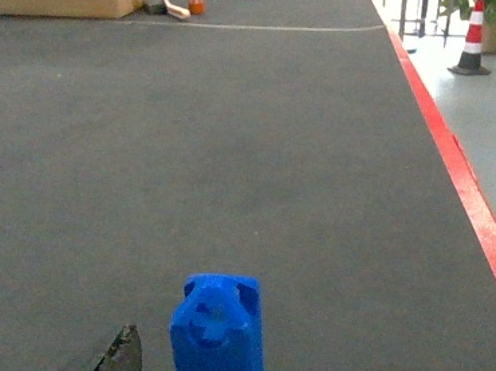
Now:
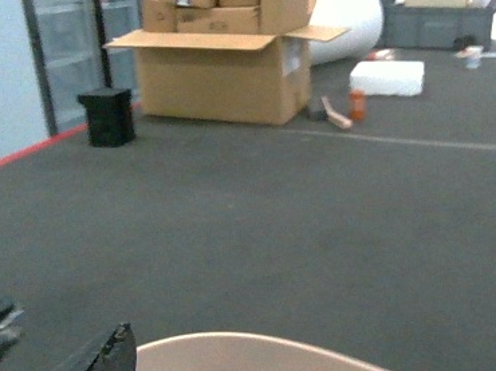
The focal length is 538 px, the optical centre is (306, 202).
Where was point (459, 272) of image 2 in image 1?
[280, 108]
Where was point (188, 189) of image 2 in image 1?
[12, 66]
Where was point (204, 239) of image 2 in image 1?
[29, 98]
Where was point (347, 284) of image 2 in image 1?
[174, 121]
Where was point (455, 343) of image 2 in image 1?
[269, 151]
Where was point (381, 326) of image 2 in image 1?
[203, 145]
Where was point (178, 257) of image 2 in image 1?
[0, 112]
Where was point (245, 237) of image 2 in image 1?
[74, 96]
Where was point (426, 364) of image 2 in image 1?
[242, 165]
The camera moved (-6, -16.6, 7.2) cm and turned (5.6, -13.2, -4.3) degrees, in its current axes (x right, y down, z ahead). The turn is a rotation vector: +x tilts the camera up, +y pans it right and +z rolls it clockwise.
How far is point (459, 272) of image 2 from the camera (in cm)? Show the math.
In image 1: (280, 108)
Lens distortion: small
Corrected for the turn = (280, 108) rotated by (-5.6, 13.2, 4.3) degrees = (410, 164)
Shift in y = 164 - 272 = -108 px
Pixels from centre = 164 - 202 = -38 px
Depth = (focal length * move down - pixels from centre * move ahead) / shift = (538 * (-16.6) - (-38) * 7.2) / (-108) = (-8930.8 - (-273.6)) / (-108) = -8657.2 / (-108) = 80.2 cm
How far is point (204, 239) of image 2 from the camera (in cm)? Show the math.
In image 1: (29, 98)
Lens distortion: small
Corrected for the turn = (29, 98) rotated by (-5.6, 13.2, 4.3) degrees = (180, 144)
Shift in y = 144 - 239 = -95 px
Pixels from centre = 144 - 202 = -58 px
Depth = (focal length * move down - pixels from centre * move ahead) / shift = (538 * (-16.6) - (-58) * 7.2) / (-95) = (-8930.8 - (-417.6)) / (-95) = -8513.2 / (-95) = 89.6 cm
